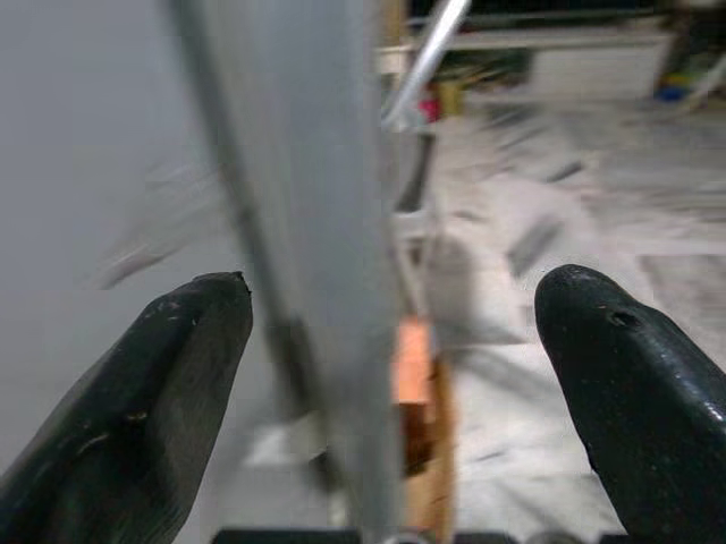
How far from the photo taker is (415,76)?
683 millimetres

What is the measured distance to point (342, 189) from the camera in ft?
0.40

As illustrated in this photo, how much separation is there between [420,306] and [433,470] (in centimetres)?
31.0

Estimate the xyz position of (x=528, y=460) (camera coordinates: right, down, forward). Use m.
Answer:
(0.308, 0.362, 0.881)

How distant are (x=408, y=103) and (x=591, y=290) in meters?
0.67

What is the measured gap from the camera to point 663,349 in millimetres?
66

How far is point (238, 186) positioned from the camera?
0.12 metres

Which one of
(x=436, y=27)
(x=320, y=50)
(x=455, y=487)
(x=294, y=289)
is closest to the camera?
(x=320, y=50)

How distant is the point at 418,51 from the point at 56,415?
737 mm

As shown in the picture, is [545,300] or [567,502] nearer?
[545,300]

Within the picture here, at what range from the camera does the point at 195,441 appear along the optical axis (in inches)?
2.91

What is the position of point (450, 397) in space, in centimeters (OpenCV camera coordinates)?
(17.8, 26.7, 98.4)

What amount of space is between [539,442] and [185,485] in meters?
0.96

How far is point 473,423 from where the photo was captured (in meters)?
0.94

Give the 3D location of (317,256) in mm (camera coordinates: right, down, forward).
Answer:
(-14, -4, 130)

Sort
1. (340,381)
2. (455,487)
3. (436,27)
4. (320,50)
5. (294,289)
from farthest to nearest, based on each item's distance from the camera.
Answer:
(455,487) → (436,27) → (340,381) → (294,289) → (320,50)

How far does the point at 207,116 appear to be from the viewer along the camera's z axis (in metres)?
0.11

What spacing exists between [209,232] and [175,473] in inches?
2.67

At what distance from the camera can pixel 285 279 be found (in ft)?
0.43

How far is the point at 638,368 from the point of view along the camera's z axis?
68 mm

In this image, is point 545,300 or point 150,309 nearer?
point 150,309

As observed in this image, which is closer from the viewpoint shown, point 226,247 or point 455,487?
point 226,247

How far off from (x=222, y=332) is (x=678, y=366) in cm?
7.3
